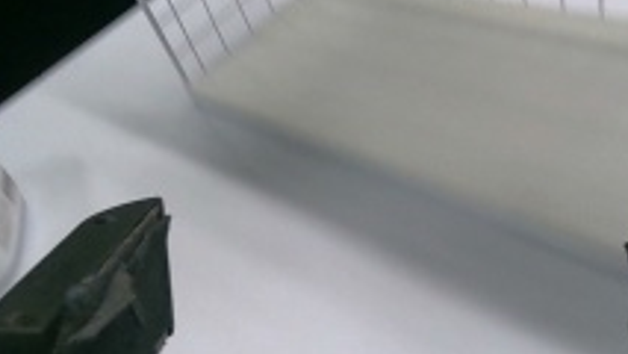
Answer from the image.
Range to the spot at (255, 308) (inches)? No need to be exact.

Approximately 13in.

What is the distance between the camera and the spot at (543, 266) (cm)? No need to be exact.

Approximately 28cm.

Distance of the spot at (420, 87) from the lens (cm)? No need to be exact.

Approximately 38cm.

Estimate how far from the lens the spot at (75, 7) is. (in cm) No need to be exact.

Approximately 105cm.

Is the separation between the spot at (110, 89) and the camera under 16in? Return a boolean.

False

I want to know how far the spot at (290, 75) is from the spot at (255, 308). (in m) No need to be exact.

Approximately 0.17m.

